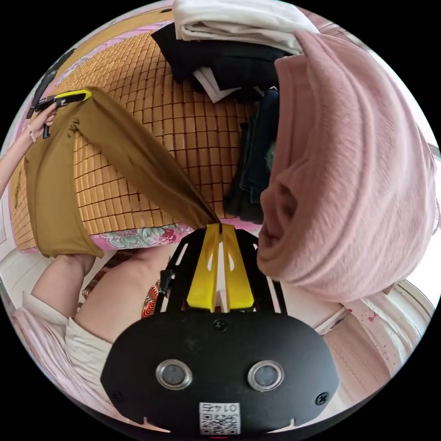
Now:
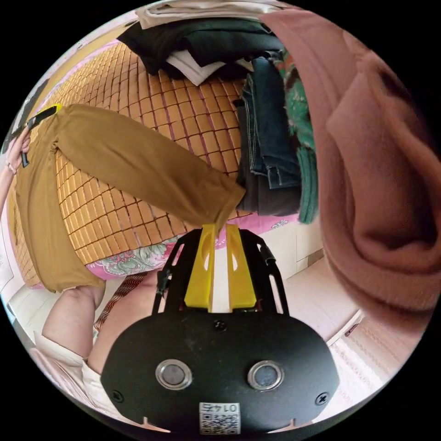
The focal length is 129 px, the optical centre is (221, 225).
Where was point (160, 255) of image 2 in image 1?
[158, 236]
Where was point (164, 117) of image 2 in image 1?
[181, 127]
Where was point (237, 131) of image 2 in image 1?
[237, 151]
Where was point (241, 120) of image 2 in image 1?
[243, 142]
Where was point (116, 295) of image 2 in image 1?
[106, 267]
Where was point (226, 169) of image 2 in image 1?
[222, 180]
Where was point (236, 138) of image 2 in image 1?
[235, 156]
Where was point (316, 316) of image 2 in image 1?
hidden
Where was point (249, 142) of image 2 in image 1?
[243, 163]
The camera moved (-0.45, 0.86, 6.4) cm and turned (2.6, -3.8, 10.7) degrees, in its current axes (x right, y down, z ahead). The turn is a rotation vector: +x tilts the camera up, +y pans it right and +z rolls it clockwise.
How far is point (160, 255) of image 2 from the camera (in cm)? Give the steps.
Match in image 1: (158, 236)
Lens distortion: too large to triangulate
Depth by eye ≈ 21.6 cm
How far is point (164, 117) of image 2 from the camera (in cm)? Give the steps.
Match in image 1: (181, 127)
Lens distortion: too large to triangulate
Depth by eye ≈ 16.0 cm
